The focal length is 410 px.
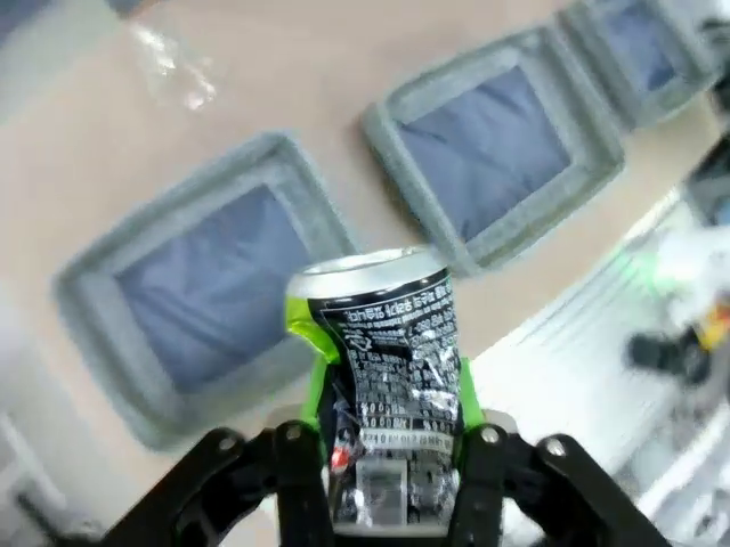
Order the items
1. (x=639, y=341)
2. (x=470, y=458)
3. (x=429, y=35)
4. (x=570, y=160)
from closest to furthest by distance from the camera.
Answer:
(x=470, y=458), (x=429, y=35), (x=570, y=160), (x=639, y=341)

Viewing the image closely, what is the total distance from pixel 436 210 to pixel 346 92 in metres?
0.184

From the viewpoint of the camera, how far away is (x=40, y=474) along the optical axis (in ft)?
1.280

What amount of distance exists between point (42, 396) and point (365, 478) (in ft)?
1.640

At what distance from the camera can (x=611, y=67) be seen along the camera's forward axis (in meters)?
0.465

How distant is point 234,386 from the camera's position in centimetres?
43.4

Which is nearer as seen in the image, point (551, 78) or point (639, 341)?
point (551, 78)

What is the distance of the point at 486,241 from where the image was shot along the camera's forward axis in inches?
19.14

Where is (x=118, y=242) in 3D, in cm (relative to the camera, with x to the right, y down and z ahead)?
(-25.7, -3.8, 36.9)

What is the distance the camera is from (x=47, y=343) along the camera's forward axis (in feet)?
1.279

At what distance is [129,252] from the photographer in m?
0.397

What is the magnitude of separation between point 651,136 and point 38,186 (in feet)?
2.942

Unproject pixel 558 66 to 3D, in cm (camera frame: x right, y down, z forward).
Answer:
(24.6, -27.7, 45.2)

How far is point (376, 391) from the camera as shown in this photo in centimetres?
11.7

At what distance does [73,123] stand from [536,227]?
58.4cm

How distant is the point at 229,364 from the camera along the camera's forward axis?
1.431 feet

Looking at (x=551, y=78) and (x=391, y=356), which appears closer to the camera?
(x=391, y=356)

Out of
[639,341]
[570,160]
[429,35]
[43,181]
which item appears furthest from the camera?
[639,341]

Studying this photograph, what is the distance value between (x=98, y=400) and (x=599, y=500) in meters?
0.511

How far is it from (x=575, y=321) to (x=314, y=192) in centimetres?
53.4

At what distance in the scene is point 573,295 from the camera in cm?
67.4

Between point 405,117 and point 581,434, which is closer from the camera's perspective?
point 405,117

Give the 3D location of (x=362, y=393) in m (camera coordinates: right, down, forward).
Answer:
(-0.002, 0.034, 0.119)
